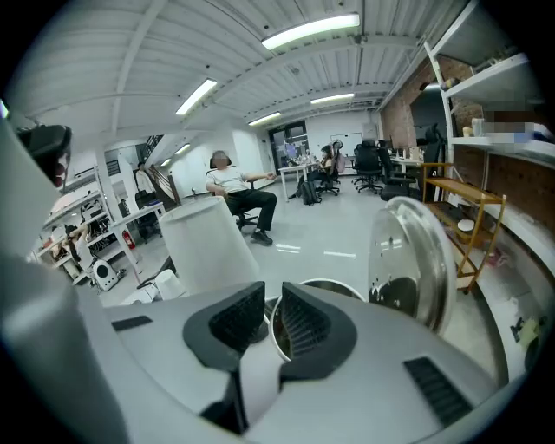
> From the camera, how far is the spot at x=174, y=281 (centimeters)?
44.8
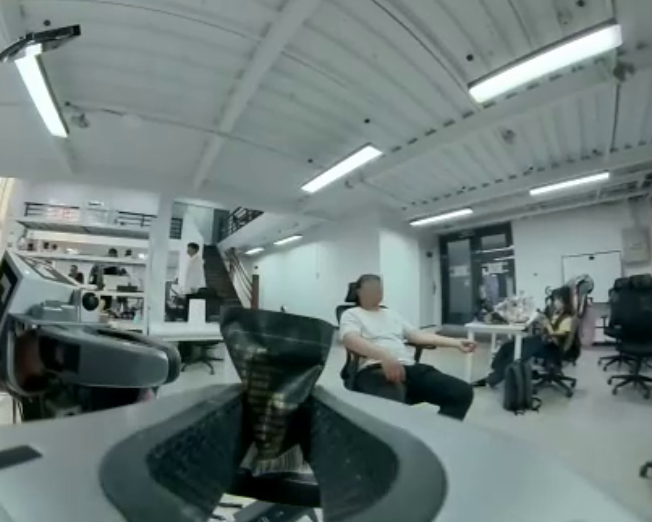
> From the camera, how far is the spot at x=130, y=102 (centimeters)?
170.8
